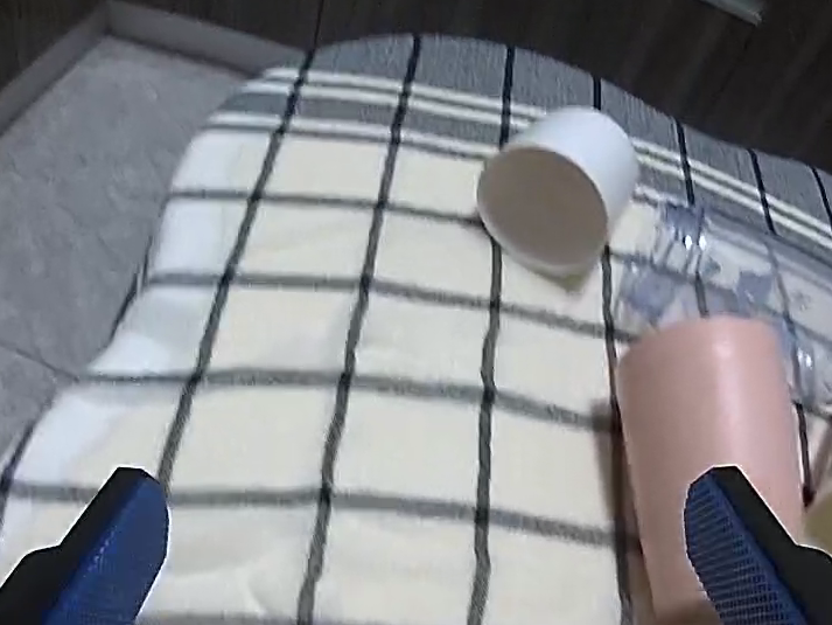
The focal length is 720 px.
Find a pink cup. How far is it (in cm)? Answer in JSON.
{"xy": [703, 393], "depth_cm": 25.4}
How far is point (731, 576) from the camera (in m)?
0.091
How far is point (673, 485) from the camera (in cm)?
24.6
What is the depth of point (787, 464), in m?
0.246
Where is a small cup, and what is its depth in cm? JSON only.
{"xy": [553, 192], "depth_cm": 32.9}
